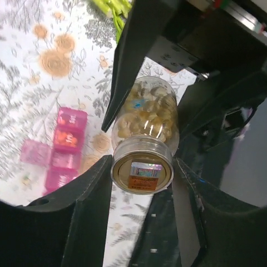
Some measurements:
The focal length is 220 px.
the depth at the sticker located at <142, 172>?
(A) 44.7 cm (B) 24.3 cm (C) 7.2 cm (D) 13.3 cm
(D) 13.3 cm
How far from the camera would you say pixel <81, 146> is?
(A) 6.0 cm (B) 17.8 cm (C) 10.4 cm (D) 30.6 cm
(D) 30.6 cm
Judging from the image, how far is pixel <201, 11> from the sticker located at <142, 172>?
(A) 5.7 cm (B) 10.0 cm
(B) 10.0 cm
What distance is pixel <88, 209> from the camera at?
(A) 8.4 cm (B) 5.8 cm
(A) 8.4 cm
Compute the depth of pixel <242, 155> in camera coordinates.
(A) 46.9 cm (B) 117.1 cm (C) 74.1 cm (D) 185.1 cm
(A) 46.9 cm
